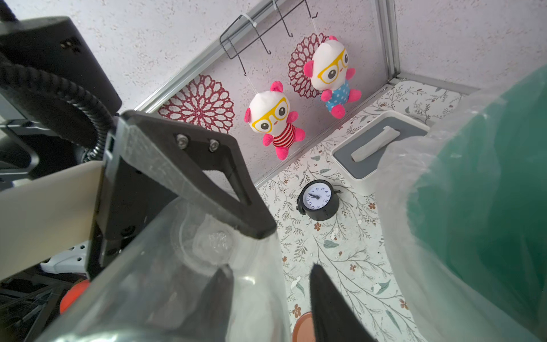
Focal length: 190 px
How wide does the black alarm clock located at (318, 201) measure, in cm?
Approx. 9.3 cm

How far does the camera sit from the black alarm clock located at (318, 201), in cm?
Approx. 45.0 cm

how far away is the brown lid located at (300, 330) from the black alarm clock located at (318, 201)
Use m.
Approx. 0.232 m

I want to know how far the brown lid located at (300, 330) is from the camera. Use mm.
Approx. 333 mm

